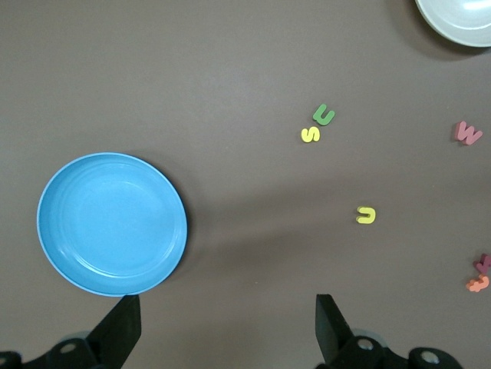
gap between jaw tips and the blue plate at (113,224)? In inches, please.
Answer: 12.0 inches
